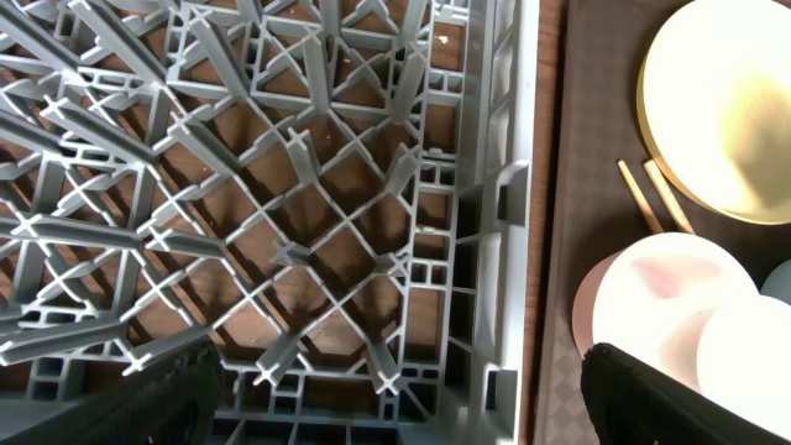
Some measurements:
**how much the gripper must go left-right, up-down and front-back for touching the yellow plate @ (x=714, y=72)?**
right 25.6 cm; up 4.0 cm; forward 27.3 cm

